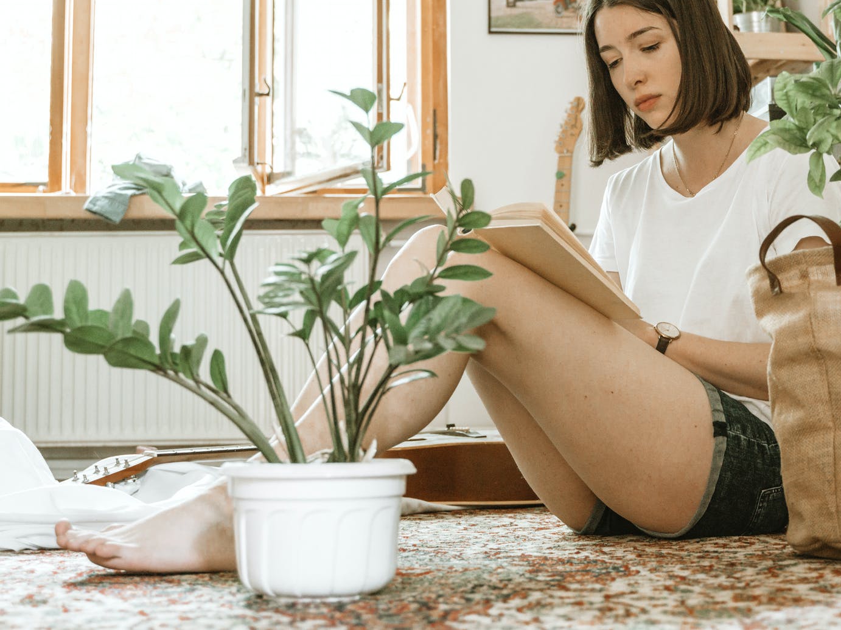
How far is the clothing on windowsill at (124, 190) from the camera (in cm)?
288.7
